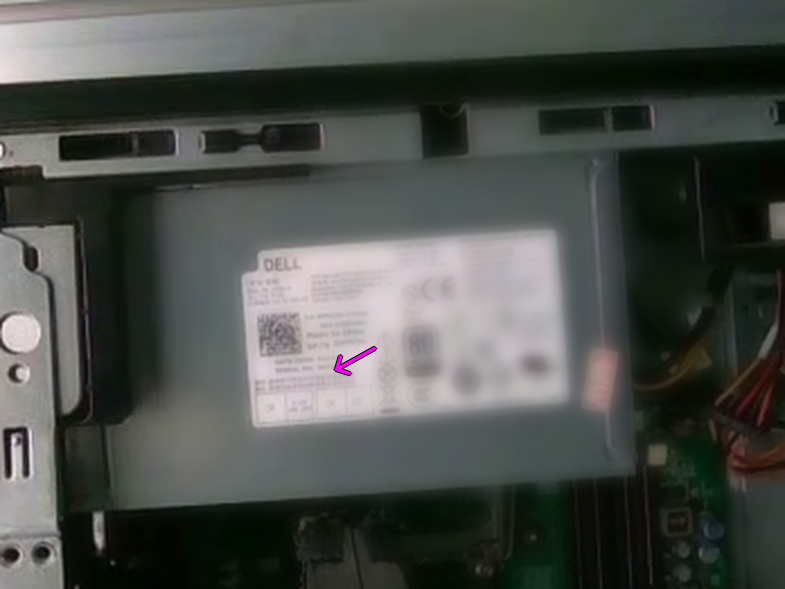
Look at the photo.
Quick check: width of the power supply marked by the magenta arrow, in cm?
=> Roughly 7.8cm.
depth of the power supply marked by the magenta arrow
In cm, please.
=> Somewhere near 21.5cm.
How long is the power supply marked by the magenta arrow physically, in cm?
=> I make the power supply marked by the magenta arrow about 12.0cm.
